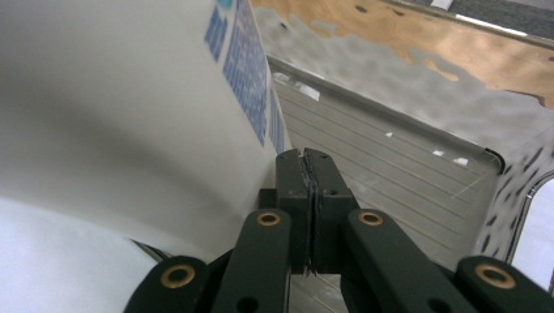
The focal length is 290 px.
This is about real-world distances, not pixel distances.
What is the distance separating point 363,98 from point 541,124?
0.096 meters

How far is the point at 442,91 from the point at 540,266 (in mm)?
104

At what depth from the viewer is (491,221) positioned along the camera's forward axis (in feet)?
0.493

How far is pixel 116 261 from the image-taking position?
16.8 cm

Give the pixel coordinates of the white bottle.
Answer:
[131, 118]

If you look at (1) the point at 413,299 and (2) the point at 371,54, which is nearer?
(1) the point at 413,299

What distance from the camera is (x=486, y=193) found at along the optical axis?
16.3 centimetres

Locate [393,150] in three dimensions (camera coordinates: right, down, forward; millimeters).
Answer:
(75, -4, 181)

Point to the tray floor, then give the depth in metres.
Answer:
[404, 162], 0.177 metres

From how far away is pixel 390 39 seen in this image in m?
0.155

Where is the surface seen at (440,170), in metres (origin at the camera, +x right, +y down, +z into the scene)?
(0.100, 0.009, 0.172)

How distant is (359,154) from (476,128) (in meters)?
0.068

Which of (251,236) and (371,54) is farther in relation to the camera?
(371,54)

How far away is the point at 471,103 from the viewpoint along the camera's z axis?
0.157 metres

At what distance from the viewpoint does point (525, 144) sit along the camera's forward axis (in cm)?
15.3

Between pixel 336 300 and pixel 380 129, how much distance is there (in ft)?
0.357

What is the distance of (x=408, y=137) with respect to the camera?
184 millimetres

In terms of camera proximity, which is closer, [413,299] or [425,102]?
[413,299]

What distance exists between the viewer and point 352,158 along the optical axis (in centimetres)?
18.2
